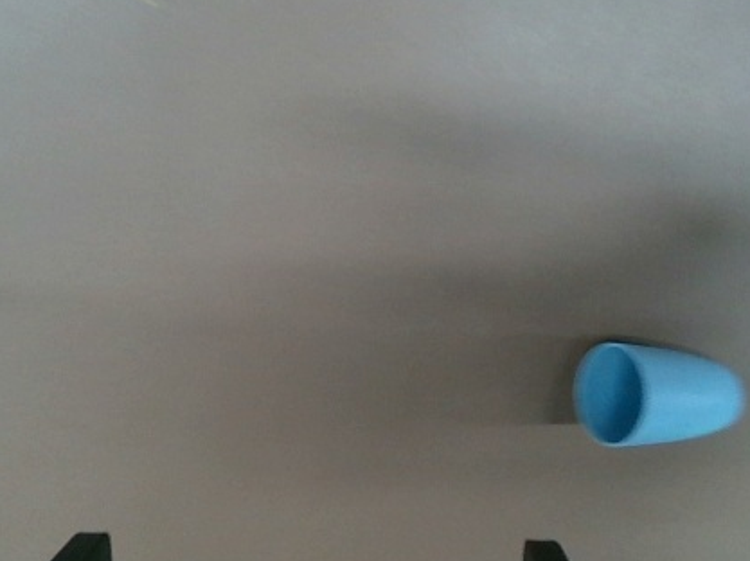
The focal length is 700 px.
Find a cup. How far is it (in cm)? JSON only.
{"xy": [655, 394], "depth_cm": 48.5}
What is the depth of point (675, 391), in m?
0.495
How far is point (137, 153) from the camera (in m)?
0.430
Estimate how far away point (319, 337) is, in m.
0.498
